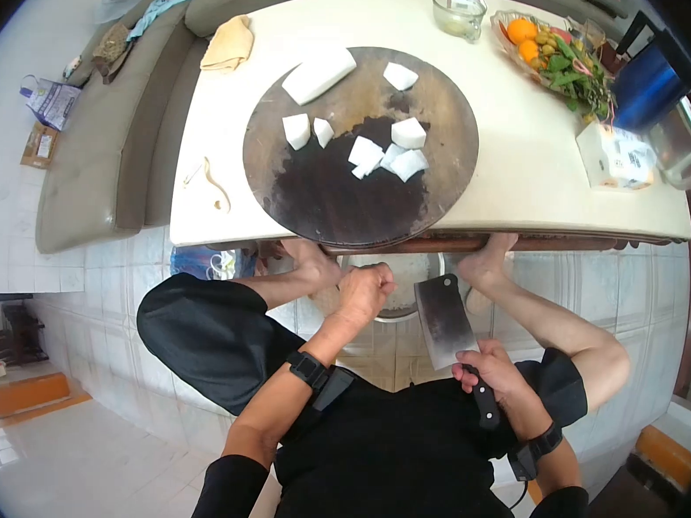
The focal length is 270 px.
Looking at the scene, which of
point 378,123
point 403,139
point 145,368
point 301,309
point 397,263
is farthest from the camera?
point 145,368

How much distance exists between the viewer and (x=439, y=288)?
17.79 inches

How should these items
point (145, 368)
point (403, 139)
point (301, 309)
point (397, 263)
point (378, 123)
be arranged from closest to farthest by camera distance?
point (403, 139) < point (378, 123) < point (397, 263) < point (301, 309) < point (145, 368)

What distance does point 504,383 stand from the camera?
283 millimetres

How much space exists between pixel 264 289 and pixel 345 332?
19.2cm

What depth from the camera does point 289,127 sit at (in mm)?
291

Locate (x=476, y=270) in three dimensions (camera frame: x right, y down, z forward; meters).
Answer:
(0.297, 0.024, 0.562)

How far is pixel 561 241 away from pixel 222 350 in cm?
84.8

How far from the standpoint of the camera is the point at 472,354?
33.5 centimetres

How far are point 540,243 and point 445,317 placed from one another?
0.44m

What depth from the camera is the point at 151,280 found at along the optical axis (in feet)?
3.14

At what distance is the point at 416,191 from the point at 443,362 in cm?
25.9

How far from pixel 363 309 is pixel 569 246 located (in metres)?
0.67

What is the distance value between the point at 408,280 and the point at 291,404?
0.51m

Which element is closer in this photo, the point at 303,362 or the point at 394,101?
the point at 394,101

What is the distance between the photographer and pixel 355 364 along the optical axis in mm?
779

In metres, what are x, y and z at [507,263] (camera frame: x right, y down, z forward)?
(0.486, 0.008, 0.708)

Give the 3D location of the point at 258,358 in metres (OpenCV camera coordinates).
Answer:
(-0.131, 0.150, 0.373)

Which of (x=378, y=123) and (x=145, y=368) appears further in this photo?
(x=145, y=368)

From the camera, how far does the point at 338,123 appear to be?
0.32 m

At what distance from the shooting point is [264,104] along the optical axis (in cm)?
33.6

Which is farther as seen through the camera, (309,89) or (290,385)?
(290,385)

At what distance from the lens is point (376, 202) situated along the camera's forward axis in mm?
296
